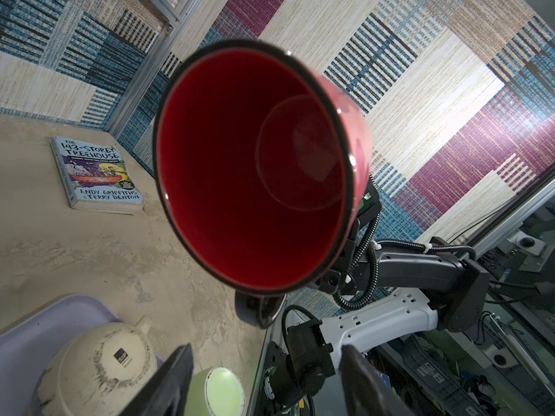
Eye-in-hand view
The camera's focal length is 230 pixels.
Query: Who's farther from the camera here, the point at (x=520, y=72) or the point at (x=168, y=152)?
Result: point at (x=520, y=72)
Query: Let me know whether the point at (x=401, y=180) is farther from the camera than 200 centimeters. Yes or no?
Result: No
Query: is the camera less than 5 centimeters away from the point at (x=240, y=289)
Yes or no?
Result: No
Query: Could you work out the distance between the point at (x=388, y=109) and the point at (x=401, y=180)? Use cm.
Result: 18.6
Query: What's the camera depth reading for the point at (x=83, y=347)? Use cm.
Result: 21.5
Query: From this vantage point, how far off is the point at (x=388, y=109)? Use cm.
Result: 63.4
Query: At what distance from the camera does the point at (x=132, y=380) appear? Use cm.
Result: 22.3
